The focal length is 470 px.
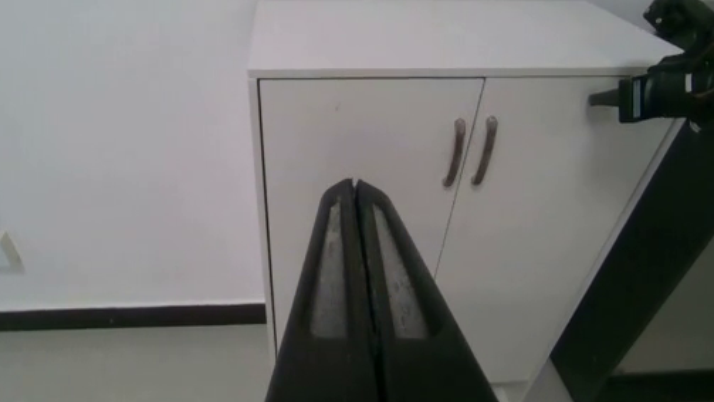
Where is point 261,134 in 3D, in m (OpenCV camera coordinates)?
(-0.098, -0.068, 0.472)

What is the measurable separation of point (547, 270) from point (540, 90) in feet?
0.961

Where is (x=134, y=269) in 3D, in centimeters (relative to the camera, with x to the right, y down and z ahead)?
(-46.5, 14.2, 92.8)

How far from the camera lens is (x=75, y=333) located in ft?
3.269

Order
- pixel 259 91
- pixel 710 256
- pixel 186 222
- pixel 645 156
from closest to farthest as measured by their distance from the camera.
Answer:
1. pixel 259 91
2. pixel 645 156
3. pixel 710 256
4. pixel 186 222

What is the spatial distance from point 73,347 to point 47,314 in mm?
92

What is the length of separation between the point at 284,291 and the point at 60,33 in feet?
1.609

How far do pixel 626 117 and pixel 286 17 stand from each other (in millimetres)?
391

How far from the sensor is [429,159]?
537mm

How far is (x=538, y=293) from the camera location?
28.27 inches

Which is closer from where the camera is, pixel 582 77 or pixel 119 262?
pixel 582 77

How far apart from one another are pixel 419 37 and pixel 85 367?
94.1cm

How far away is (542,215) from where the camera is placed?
61.9cm

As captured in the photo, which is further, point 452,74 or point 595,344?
point 595,344

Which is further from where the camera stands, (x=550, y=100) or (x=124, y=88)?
(x=124, y=88)

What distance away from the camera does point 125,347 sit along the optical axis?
983mm

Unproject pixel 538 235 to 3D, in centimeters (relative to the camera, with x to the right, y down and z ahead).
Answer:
(23.9, 4.6, 64.0)

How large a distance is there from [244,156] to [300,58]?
0.375 meters

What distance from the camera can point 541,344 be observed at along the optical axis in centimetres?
80.5

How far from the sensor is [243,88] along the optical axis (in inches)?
28.68

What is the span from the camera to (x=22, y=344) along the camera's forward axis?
962mm

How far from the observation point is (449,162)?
54.5cm

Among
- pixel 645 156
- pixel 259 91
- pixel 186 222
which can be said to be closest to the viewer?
pixel 259 91
